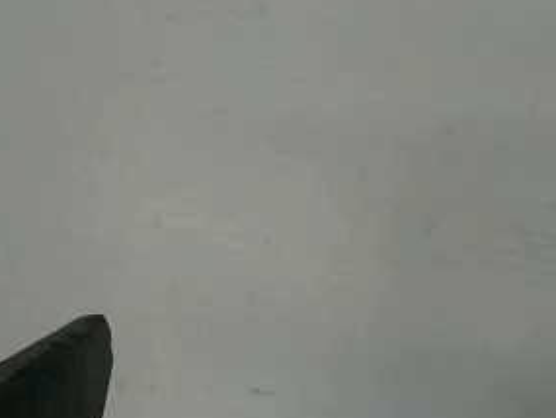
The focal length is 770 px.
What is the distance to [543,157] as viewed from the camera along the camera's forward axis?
0.804ft

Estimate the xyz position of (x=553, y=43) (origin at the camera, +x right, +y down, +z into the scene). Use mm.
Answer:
(92, -55, 250)

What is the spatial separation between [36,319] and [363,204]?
0.501 feet

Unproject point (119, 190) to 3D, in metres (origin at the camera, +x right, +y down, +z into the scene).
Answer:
(-0.064, -0.008, 0.323)

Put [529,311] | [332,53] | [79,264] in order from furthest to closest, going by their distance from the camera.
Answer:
1. [79,264]
2. [332,53]
3. [529,311]

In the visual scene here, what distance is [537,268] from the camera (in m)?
0.24

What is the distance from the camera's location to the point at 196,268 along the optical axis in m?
0.30

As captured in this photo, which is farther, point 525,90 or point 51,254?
point 51,254

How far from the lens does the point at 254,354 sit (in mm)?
281

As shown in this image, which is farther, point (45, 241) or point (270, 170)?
point (45, 241)

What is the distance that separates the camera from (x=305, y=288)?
0.906 feet

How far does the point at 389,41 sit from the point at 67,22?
6.11 inches

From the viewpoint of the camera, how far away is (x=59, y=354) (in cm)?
12.8

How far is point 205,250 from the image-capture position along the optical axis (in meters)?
0.30

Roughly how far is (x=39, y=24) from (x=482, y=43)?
20.6 centimetres

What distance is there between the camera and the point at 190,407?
290 millimetres

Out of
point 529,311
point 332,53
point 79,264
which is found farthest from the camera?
point 79,264

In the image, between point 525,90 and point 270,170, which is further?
point 270,170

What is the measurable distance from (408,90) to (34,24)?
0.611 feet

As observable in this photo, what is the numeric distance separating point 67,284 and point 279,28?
13.7cm

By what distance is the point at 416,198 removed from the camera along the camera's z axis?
0.26 meters

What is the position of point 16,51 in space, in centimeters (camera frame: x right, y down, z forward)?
(-11.9, -7.2, 36.5)

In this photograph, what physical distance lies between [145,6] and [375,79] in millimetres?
114
